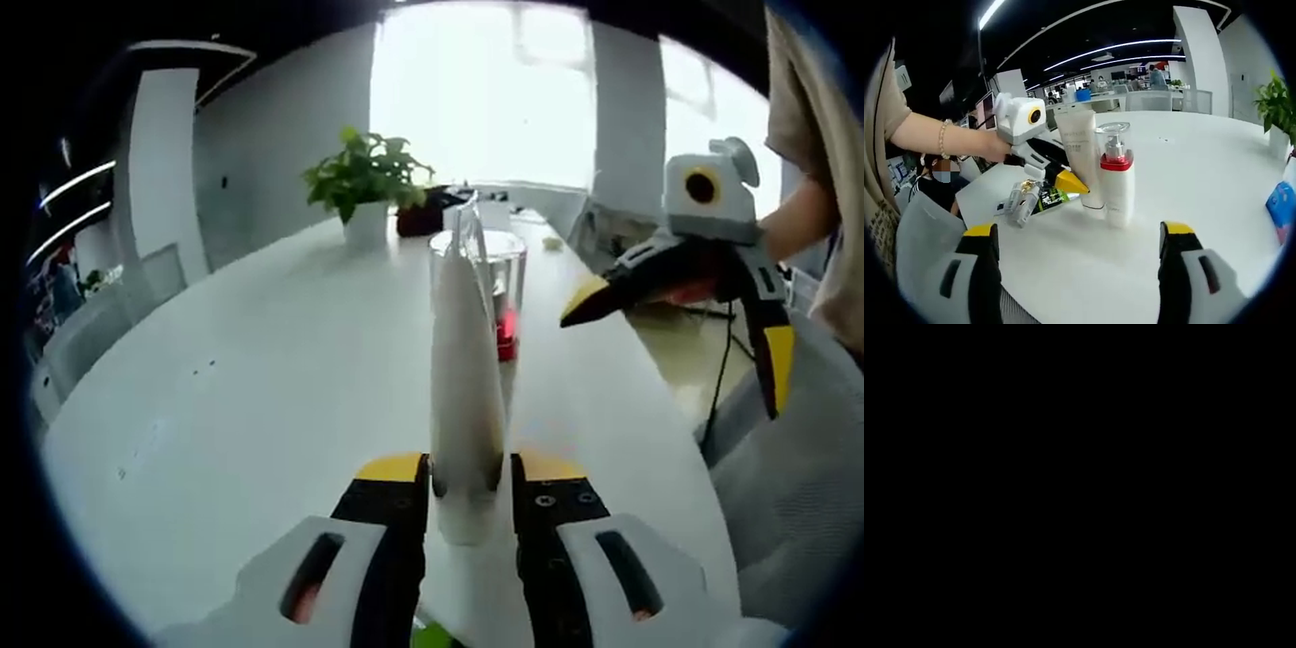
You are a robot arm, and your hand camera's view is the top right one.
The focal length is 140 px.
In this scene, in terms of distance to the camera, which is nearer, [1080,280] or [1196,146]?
[1080,280]

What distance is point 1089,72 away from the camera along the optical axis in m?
4.966

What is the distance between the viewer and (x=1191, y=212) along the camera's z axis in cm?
18.4

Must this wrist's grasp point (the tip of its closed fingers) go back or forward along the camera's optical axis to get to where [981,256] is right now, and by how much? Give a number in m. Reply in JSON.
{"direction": "back", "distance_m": 0.073}

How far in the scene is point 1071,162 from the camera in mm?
203

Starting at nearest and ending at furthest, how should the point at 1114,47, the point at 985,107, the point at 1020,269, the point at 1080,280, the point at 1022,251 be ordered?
the point at 1080,280 < the point at 1020,269 < the point at 1022,251 < the point at 985,107 < the point at 1114,47

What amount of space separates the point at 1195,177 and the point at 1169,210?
12.7 cm

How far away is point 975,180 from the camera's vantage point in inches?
20.96

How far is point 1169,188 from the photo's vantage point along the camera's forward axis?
10.04 inches

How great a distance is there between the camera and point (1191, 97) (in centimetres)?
117.0

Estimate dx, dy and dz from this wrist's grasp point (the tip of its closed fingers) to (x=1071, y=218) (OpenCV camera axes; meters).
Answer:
(-0.025, 0.055, 0.133)

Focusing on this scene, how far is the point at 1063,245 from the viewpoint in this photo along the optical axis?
20.8 centimetres

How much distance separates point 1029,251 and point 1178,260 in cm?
23.6

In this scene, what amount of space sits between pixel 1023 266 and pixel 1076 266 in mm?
91

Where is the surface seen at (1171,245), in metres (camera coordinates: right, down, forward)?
(0.056, 0.051, 0.060)

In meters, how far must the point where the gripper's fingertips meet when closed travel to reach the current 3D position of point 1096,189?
0.079

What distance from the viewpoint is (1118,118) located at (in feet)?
2.823

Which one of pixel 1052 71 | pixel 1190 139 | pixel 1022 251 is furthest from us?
pixel 1052 71

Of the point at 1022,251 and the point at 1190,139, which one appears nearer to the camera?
the point at 1022,251

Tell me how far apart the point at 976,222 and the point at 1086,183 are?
32.9 cm

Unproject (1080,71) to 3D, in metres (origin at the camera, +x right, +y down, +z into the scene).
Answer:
(0.043, -3.671, 4.936)

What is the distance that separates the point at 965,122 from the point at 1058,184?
1678 mm

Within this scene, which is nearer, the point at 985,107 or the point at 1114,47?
the point at 985,107

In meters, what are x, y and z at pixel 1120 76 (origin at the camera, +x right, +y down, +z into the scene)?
(1.594, -3.236, 4.496)

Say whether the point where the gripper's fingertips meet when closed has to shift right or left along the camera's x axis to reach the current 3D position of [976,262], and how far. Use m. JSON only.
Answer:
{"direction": "left", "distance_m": 0.068}

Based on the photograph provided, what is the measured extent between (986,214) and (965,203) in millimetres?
171

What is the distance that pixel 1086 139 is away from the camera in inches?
6.96
